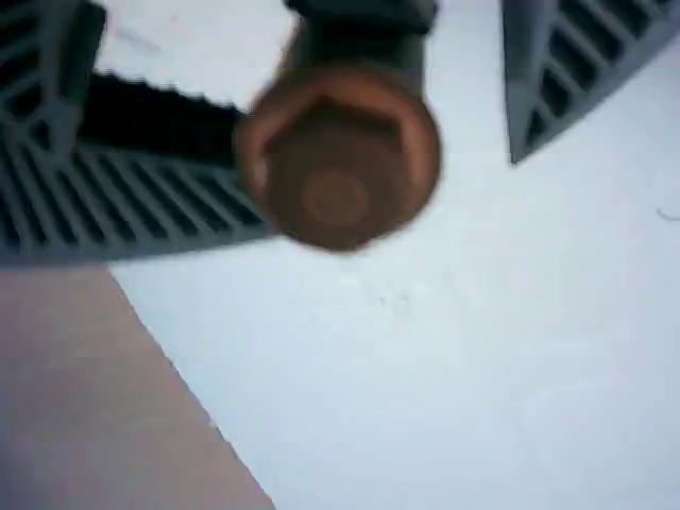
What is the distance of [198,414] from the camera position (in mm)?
239

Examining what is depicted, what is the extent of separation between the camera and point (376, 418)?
0.265m

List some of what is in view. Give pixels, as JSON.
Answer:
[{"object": "dark sleeve", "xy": [361, 14]}, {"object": "bolt", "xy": [338, 159]}]

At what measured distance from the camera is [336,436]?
9.92 inches
